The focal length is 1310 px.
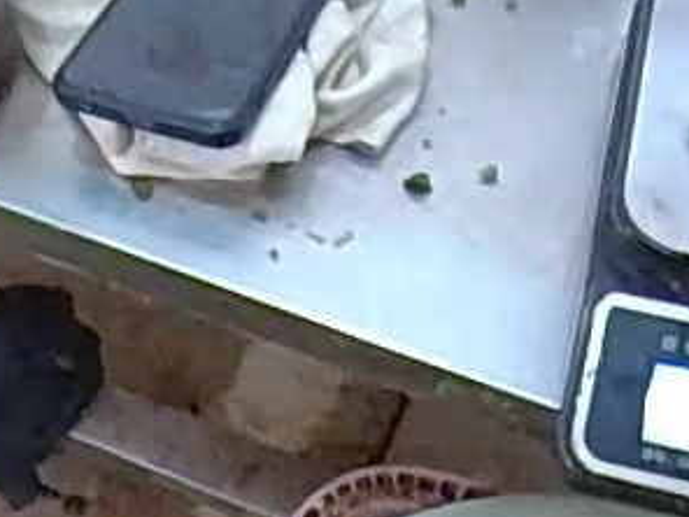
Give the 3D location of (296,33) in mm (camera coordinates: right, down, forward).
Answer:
(-19, -88, 515)

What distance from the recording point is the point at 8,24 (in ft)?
1.72

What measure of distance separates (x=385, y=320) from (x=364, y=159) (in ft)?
0.24

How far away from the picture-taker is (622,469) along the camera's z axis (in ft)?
1.42

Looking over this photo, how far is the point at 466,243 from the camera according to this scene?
501 mm

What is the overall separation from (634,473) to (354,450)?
51.6 centimetres

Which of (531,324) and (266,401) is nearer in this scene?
(531,324)

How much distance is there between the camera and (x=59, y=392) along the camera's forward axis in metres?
0.69

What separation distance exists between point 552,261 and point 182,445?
0.28m

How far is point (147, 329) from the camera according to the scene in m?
0.98

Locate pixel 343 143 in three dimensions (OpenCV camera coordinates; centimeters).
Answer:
(-0.1, -4.5, 51.9)

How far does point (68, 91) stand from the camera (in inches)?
19.40

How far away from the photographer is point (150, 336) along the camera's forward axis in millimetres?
977

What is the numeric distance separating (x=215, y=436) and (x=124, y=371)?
282mm

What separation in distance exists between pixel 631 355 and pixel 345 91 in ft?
0.51

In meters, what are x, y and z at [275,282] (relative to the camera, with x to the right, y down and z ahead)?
(-0.026, 0.009, 0.486)

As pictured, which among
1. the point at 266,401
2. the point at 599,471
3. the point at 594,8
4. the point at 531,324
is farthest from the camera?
the point at 266,401

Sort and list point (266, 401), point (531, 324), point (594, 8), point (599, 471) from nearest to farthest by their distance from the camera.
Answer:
1. point (599, 471)
2. point (531, 324)
3. point (594, 8)
4. point (266, 401)

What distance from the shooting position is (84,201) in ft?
1.65

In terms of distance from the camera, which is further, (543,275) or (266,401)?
(266,401)

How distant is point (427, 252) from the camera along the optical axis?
49.9 cm

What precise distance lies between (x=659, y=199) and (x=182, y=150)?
0.17 meters

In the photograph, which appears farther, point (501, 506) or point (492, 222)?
point (501, 506)
